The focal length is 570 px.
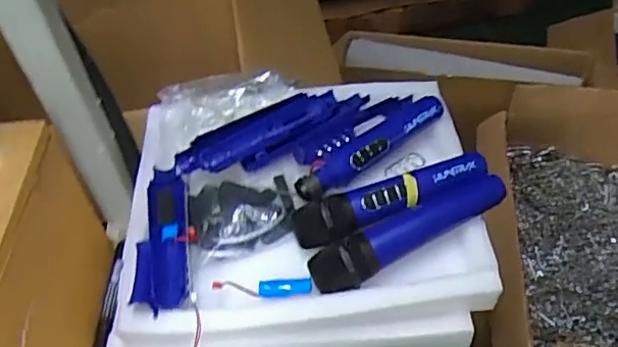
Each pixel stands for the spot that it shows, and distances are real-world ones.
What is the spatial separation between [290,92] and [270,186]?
0.142 metres

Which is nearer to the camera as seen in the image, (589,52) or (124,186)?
(124,186)

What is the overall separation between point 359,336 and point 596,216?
2.263ft

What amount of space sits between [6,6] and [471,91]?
2.513ft

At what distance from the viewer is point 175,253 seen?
22.05 inches

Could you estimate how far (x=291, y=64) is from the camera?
1.393 meters

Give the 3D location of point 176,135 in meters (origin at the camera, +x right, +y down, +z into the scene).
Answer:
(-0.151, -0.044, 0.651)

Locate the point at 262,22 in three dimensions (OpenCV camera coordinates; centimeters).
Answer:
(-10.3, -33.5, 126.8)

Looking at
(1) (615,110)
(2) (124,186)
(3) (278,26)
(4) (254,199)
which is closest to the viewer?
(4) (254,199)

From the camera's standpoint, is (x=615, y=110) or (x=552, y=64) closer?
(x=615, y=110)

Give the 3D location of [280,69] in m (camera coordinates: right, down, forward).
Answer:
(-0.069, -0.255, 1.401)

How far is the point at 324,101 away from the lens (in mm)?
656

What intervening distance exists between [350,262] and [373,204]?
0.069 meters

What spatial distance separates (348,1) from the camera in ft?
6.912

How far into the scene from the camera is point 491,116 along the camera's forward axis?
3.357ft

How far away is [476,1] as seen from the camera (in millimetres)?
2147

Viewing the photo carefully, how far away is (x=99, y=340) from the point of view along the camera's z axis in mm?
611

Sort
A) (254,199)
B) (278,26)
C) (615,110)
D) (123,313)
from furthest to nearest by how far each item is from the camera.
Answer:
1. (278,26)
2. (615,110)
3. (254,199)
4. (123,313)

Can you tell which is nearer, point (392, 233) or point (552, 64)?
point (392, 233)

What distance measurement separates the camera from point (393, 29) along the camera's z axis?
2.294 meters

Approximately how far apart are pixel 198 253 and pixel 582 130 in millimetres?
777

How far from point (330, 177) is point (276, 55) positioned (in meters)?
0.831

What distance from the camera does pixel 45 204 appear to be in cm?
51.2
